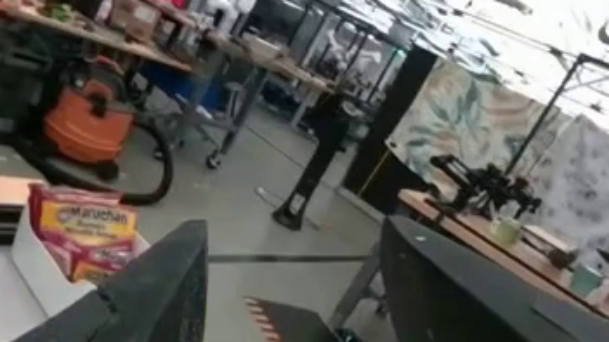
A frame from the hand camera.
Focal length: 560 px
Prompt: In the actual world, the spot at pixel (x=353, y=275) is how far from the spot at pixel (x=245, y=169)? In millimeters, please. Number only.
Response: 1412

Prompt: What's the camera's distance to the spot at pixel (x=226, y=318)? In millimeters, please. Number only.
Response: 2514

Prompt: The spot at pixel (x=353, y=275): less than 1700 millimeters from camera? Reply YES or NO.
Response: NO

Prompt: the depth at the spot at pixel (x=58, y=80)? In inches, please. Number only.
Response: 117.9

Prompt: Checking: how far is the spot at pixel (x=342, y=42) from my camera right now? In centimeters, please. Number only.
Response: 527.7

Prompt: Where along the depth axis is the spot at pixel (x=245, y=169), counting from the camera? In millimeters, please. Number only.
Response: 4697

